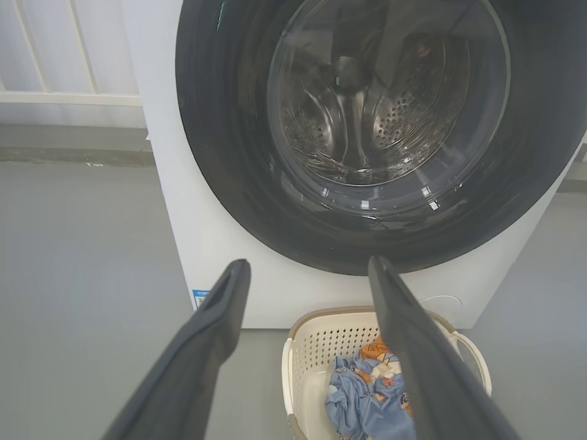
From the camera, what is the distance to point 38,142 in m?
1.123

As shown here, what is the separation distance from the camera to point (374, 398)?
1.494 feet

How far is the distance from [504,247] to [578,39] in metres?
0.328

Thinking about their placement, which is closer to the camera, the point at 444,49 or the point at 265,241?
the point at 444,49

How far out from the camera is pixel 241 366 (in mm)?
592

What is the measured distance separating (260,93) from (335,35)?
0.111 m

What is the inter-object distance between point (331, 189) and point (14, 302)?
75.8 cm

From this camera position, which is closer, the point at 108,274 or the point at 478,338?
the point at 478,338

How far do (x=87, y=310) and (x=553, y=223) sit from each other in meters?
1.419

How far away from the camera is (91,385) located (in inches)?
22.09

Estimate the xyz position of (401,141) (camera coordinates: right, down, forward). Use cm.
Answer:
(16.0, -11.7, 43.8)

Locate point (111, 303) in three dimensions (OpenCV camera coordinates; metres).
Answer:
(-0.405, 0.186, 0.707)

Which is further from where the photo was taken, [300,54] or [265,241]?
[265,241]

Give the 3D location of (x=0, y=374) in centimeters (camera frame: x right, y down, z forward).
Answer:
(-53.7, 28.4, 57.3)

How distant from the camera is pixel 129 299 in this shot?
718 mm

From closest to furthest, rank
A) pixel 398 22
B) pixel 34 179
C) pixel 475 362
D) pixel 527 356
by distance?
pixel 398 22, pixel 475 362, pixel 527 356, pixel 34 179

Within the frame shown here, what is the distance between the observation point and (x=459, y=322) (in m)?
0.620

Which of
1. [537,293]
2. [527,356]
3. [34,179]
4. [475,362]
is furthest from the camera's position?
[34,179]

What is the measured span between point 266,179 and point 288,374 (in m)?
0.276

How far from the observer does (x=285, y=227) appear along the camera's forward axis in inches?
17.11

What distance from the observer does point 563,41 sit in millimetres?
276

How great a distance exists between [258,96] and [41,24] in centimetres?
105.6

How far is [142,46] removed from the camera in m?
0.324
